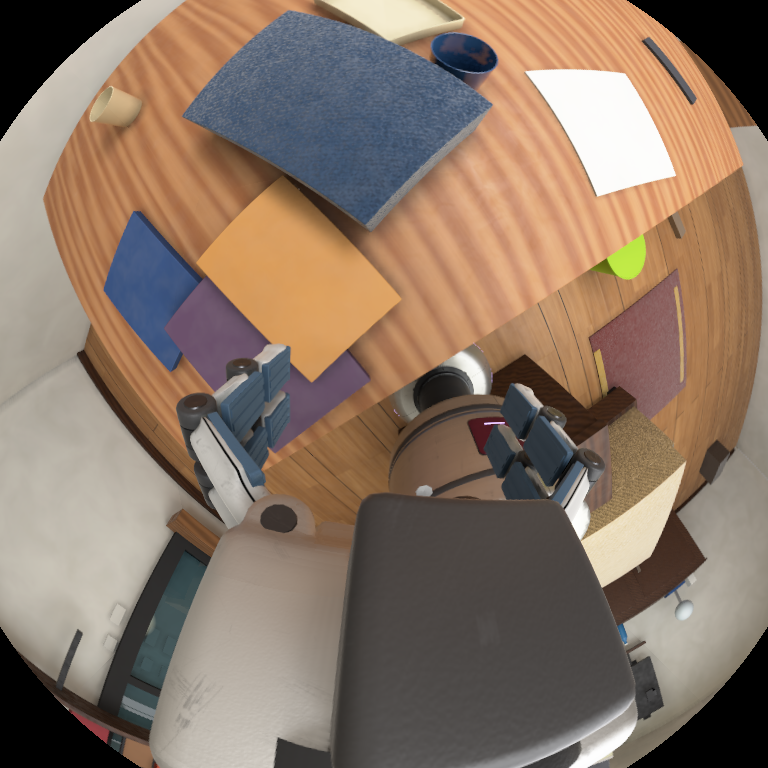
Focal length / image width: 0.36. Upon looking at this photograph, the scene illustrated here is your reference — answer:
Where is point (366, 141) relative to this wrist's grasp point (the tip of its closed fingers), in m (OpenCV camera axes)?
(-0.027, -0.285, 0.075)

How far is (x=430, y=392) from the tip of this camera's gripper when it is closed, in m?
0.619

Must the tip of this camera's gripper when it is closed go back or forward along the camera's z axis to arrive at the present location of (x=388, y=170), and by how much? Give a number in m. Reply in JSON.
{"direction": "forward", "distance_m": 0.092}

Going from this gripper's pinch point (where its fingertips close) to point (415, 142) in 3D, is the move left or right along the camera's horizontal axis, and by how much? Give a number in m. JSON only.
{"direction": "right", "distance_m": 0.028}

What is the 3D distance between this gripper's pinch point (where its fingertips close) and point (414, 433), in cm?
34.5

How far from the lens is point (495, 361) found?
4.020 feet

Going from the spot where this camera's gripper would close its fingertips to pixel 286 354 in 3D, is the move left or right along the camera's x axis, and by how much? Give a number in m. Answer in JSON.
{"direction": "left", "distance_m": 0.056}

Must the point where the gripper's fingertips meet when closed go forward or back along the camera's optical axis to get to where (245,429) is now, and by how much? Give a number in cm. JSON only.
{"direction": "back", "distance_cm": 5.5}

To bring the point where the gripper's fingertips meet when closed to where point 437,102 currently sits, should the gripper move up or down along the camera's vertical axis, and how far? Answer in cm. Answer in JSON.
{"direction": "up", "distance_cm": 34.1}

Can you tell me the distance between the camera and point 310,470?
1.559 m

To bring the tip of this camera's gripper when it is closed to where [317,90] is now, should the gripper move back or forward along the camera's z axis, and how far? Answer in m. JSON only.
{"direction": "forward", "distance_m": 0.037}

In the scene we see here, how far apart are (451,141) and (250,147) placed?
0.246m

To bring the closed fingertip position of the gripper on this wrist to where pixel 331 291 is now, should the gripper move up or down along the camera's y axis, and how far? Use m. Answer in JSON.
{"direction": "up", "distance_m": 0.138}

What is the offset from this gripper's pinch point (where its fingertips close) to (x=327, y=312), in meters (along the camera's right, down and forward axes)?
(-0.086, -0.110, 0.217)

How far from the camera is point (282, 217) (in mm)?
313

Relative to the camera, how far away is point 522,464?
0.406 feet

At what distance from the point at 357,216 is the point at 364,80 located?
19.6 centimetres

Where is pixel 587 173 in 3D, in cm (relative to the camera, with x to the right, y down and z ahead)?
(34.2, -35.3, 27.0)

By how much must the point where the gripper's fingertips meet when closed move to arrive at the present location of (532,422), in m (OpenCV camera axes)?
(0.067, 0.009, -0.028)

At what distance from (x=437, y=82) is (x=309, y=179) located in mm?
208
